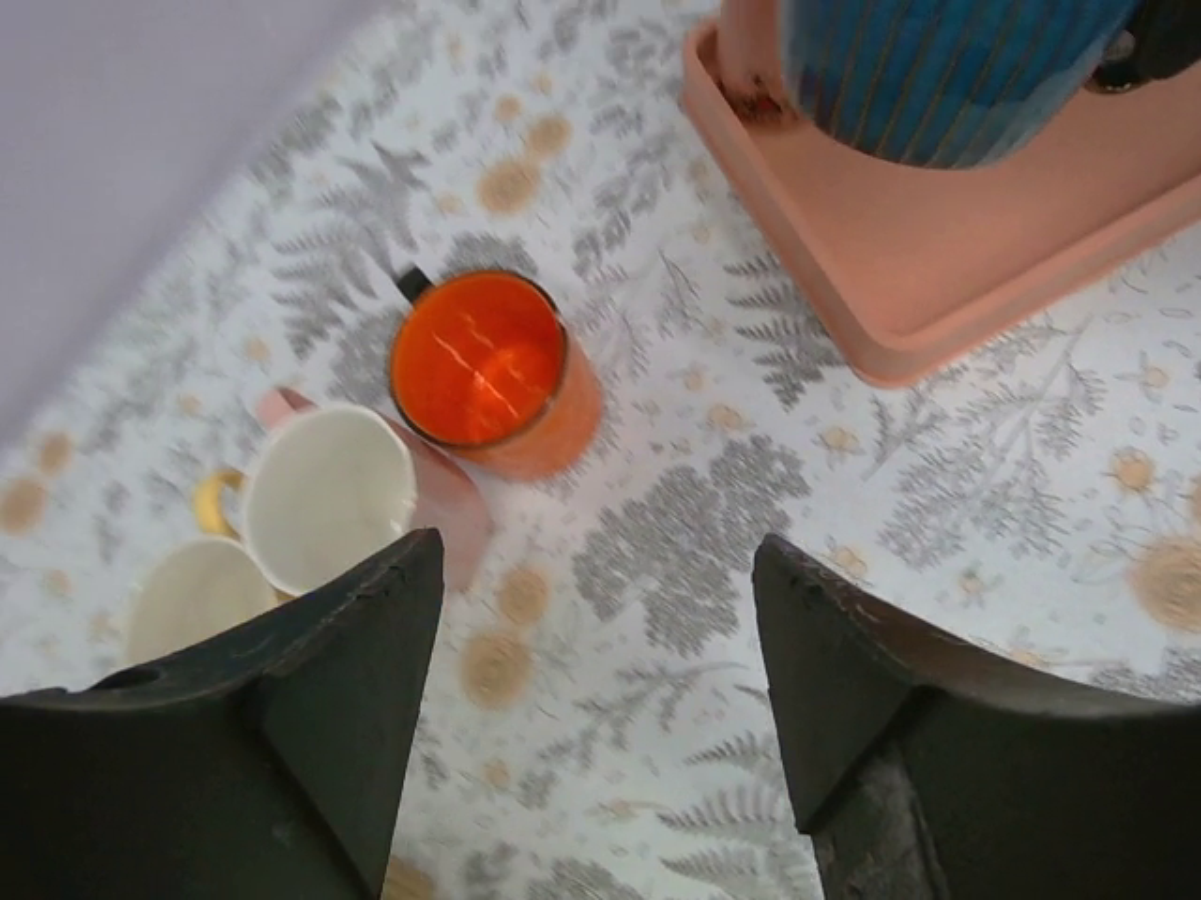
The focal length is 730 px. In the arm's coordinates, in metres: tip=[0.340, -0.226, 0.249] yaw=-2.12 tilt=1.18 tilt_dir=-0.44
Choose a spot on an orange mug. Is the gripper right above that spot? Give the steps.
Orange mug: at (494, 383)
Going straight down, the gripper lands at: (718, 631)
Offset right in the image ≈ -0.118 m
Offset up in the image ≈ 0.135 m
Image right, in the arm's axes = (cos(yaw), sin(yaw)) = (cos(-2.12), sin(-2.12)) = (-0.522, -0.853)
Image up, in the arm's axes = (-sin(yaw), cos(yaw)) = (0.853, -0.522)
Move = offset right · image right + offset up · image up = -0.118 · (-0.522, -0.853) + 0.135 · (0.853, -0.522) = (0.177, 0.030) m
Goal = tip + move = (0.340, -0.226) + (0.177, 0.030) = (0.517, -0.196) m
Distance to move = √(0.177² + 0.030²) = 0.180 m
Lined up (within 0.02 m)? 0.180 ≥ 0.02, so no
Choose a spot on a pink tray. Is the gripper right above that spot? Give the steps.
Pink tray: at (914, 263)
Going straight down, the gripper lands at: (718, 631)
Offset right in the image ≈ 0.109 m
Offset up in the image ≈ 0.178 m
Image right, in the arm's axes = (cos(yaw), sin(yaw)) = (cos(-2.12), sin(-2.12)) = (-0.522, -0.853)
Image up, in the arm's axes = (-sin(yaw), cos(yaw)) = (0.853, -0.522)
Move = offset right · image right + offset up · image up = 0.109 · (-0.522, -0.853) + 0.178 · (0.853, -0.522) = (0.095, -0.186) m
Goal = tip + move = (0.340, -0.226) + (0.095, -0.186) = (0.435, -0.412) m
Distance to move = √(0.095² + (-0.186)²) = 0.209 m
Lined up (within 0.02 m)? 0.209 ≥ 0.02, so no
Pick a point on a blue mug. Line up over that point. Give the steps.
Blue mug: at (920, 83)
Going straight down, the gripper lands at: (718, 631)
Offset right in the image ≈ 0.076 m
Offset up in the image ≈ 0.108 m
Image right, in the arm's axes = (cos(yaw), sin(yaw)) = (cos(-2.12), sin(-2.12)) = (-0.522, -0.853)
Image up, in the arm's axes = (-sin(yaw), cos(yaw)) = (0.853, -0.522)
Move = offset right · image right + offset up · image up = 0.076 · (-0.522, -0.853) + 0.108 · (0.853, -0.522) = (0.052, -0.121) m
Goal = tip + move = (0.340, -0.226) + (0.052, -0.121) = (0.392, -0.347) m
Distance to move = √(0.052² + (-0.121)²) = 0.132 m
Lined up before moving (within 0.02 m)? 0.132 ≥ 0.02, so no
